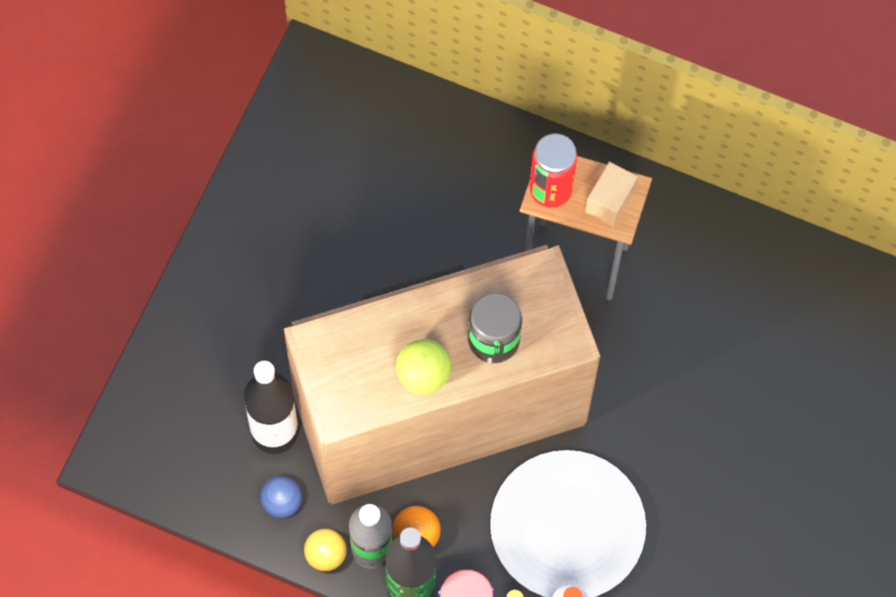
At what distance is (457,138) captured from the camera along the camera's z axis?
4225 mm

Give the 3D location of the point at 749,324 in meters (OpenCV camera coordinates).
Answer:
(0.499, 0.042, 4.110)

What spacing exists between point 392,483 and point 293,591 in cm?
69.9

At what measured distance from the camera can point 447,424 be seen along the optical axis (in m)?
3.801

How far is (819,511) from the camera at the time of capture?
3997mm

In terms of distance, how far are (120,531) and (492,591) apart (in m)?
1.097

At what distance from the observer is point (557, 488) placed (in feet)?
13.128

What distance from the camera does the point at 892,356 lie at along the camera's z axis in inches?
161.13

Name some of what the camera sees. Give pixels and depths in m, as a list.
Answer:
- plate (567,523): 3.980 m
- ball (325,549): 3.897 m

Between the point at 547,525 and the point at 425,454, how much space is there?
239 millimetres

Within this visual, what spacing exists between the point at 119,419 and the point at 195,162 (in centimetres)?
100.2

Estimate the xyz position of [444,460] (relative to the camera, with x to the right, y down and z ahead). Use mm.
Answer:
(-5, 259, 3969)

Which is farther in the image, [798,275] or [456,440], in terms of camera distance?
[798,275]

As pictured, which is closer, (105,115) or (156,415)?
(156,415)

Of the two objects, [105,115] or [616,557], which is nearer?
[616,557]

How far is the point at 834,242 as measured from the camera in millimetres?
4164

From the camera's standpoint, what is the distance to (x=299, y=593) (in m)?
4.616

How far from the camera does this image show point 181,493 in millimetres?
3995
